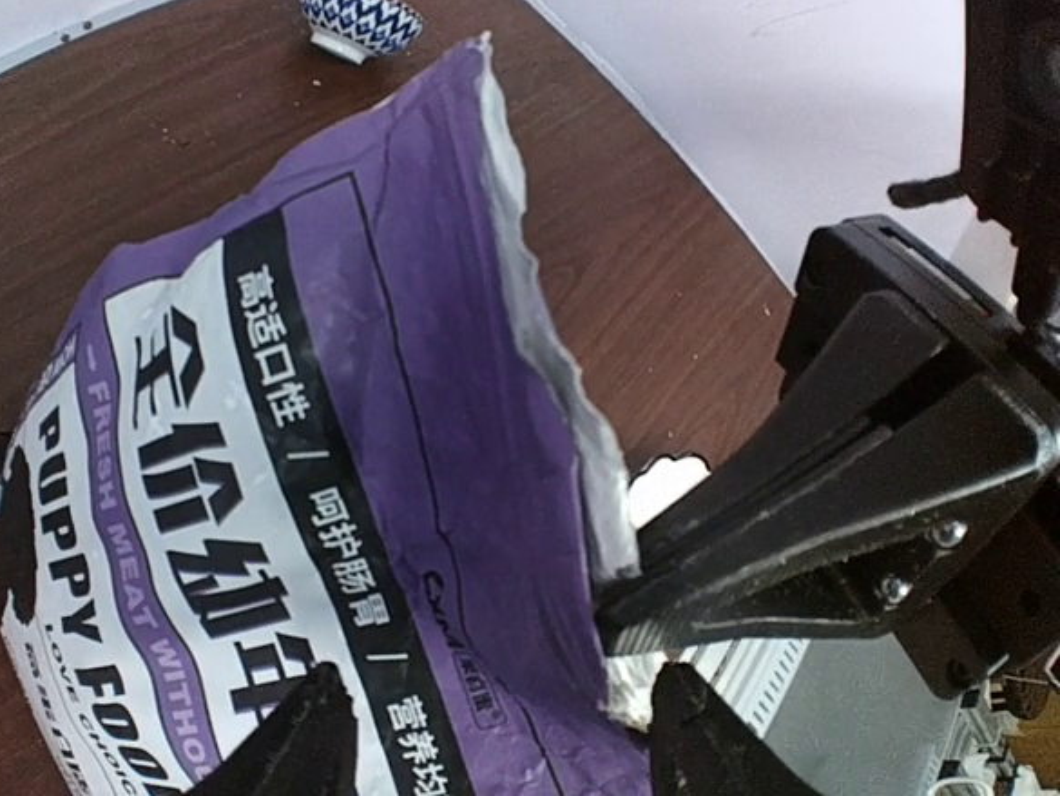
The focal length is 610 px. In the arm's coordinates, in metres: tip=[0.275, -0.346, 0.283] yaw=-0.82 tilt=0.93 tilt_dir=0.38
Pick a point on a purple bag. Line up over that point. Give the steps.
Purple bag: at (312, 441)
Spot straight below the gripper: (298, 644)
Offset right in the image ≈ -0.031 m, after correcting for the viewing angle (in raw pixels, the point is right of the landing spot)
Offset up in the image ≈ 0.050 m
Image right, in the arm's axes = (cos(yaw), sin(yaw)) = (cos(-0.82), sin(-0.82)) = (0.682, -0.731)
Image up, in the arm's axes = (-sin(yaw), cos(yaw)) = (0.731, 0.682)
Move = offset right × image right + offset up × image up = -0.031 × (0.682, -0.731) + 0.050 × (0.731, 0.682) = (0.015, 0.057) m
Target = tip + move = (0.275, -0.346) + (0.015, 0.057) = (0.290, -0.289) m
Distance to move = √(0.015² + 0.057²) = 0.059 m
Lined up before moving (within 0.02 m)? 0.059 ≥ 0.02, so no
